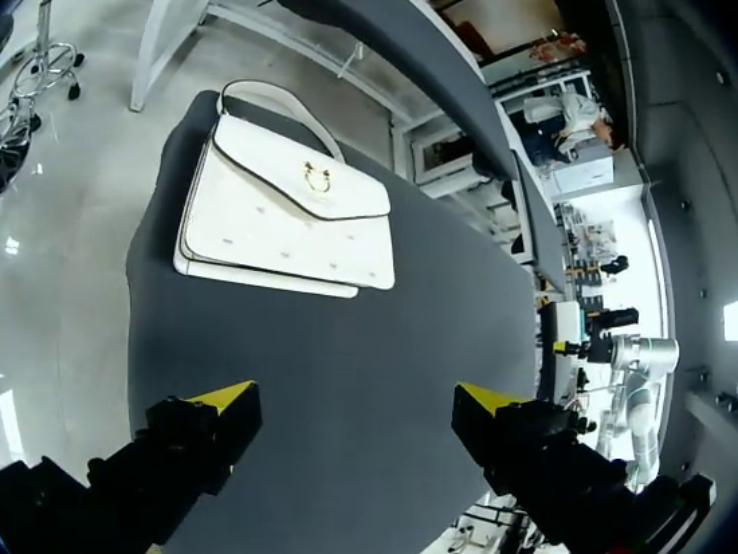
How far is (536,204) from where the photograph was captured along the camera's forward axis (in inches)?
60.38

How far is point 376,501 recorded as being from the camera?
29.8 cm

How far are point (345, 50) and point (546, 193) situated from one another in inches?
88.83

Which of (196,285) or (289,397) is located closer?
(196,285)

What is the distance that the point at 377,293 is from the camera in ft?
1.18

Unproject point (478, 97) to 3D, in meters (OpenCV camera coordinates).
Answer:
(0.521, -0.847, 1.070)

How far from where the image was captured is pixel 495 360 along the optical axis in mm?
628

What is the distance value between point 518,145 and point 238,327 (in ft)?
6.69

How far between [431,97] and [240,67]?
39.32 inches

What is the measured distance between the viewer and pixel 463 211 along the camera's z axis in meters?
2.39

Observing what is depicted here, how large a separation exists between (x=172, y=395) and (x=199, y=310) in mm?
75

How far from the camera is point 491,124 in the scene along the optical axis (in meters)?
1.10

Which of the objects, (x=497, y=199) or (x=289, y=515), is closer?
(x=289, y=515)

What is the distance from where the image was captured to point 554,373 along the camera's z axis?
1.45 meters

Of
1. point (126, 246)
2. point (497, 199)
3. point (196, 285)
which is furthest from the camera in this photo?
point (497, 199)

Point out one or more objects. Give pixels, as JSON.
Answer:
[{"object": "bag", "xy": [290, 212]}]

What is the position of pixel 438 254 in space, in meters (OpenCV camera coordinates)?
(0.120, -0.040, 0.483)

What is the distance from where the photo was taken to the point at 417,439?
376mm
